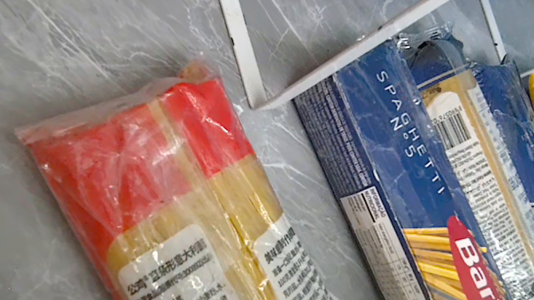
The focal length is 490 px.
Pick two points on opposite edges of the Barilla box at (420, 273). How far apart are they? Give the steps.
Actual size ≈ 6.6 cm
Edges: (380, 291), (486, 244)
Apparent size = √((486 − 380)² + (291 − 244)²) = 116 px
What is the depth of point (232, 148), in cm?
20.1
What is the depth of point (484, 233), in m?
0.30
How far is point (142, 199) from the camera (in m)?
0.17
